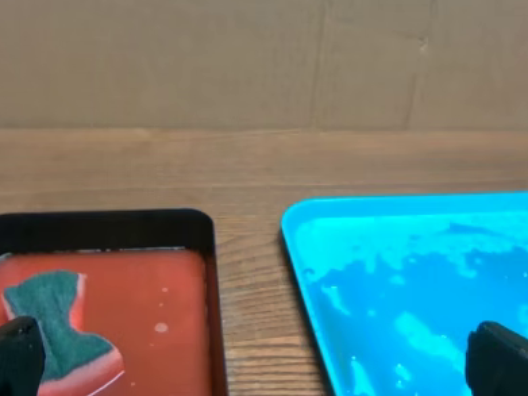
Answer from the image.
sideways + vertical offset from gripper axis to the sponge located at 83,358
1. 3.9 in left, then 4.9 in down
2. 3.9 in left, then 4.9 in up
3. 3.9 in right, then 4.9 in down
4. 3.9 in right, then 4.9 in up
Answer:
1.
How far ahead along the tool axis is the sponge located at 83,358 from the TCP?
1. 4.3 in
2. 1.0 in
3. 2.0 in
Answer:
1.
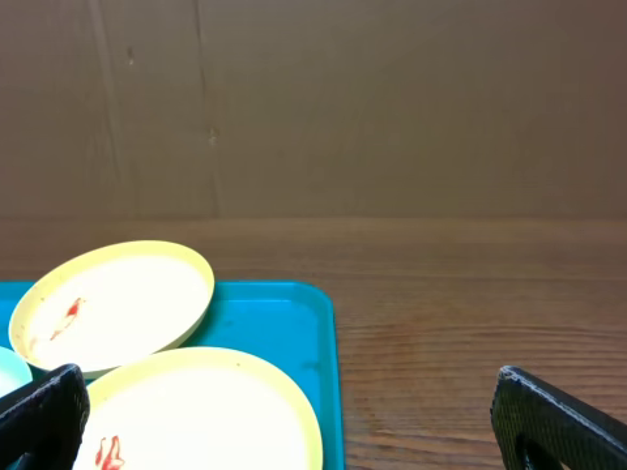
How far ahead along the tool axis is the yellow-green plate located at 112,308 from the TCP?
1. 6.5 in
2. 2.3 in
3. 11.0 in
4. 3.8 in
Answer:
3.
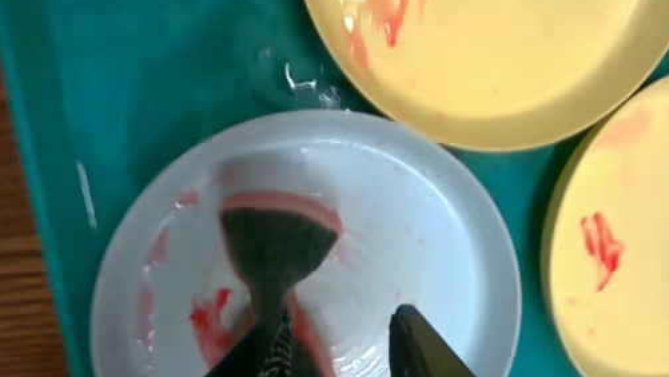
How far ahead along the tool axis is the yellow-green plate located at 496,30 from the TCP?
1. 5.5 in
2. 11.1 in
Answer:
1.
